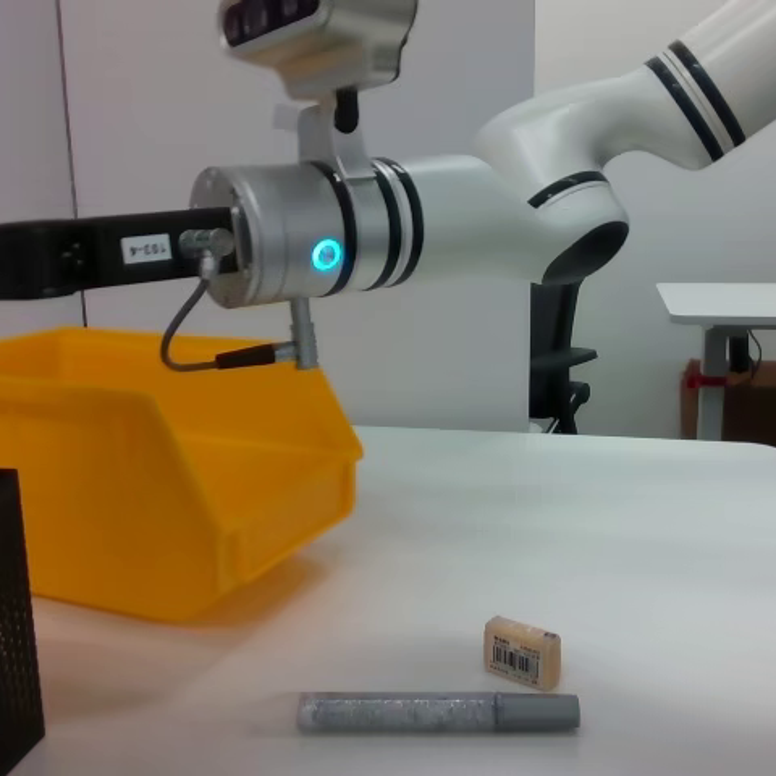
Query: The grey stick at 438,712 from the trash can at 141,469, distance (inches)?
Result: Roughly 6.9 in
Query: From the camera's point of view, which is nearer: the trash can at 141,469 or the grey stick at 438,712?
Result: The grey stick
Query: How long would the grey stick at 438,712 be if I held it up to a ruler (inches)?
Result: Roughly 4.3 in
